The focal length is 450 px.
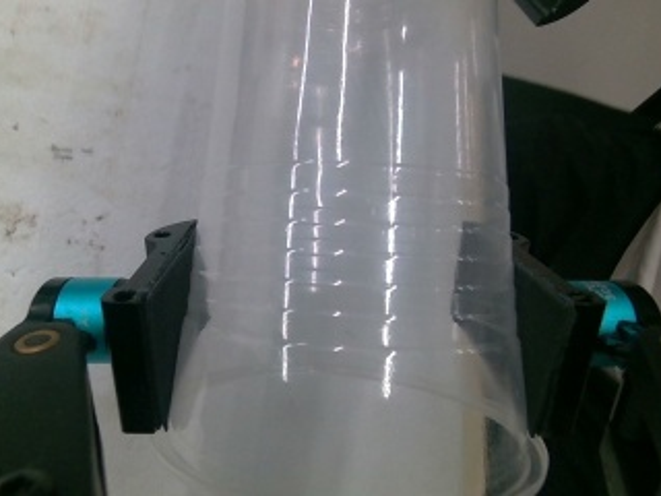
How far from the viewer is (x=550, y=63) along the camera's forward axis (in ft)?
3.295

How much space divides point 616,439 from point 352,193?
5.6cm

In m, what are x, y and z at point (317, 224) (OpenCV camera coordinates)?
(-0.002, -0.004, 0.077)

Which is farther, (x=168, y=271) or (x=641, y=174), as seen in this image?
(x=641, y=174)

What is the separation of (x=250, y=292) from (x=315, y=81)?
39mm

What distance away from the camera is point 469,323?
8.0cm

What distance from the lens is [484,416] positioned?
80 millimetres

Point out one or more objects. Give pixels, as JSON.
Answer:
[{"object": "clear plastic cup", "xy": [348, 238]}]

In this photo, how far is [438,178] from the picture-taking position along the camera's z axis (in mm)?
80

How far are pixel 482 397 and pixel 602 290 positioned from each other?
30mm

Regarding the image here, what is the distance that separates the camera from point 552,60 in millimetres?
1007

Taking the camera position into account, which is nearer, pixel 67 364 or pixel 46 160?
pixel 67 364

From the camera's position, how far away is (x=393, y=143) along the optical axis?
0.079m

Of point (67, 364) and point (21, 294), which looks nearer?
point (67, 364)

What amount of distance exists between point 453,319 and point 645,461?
32 mm

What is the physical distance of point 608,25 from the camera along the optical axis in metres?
1.059

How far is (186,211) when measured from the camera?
168 millimetres

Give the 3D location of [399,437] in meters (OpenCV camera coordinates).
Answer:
(0.011, 0.031, 0.076)
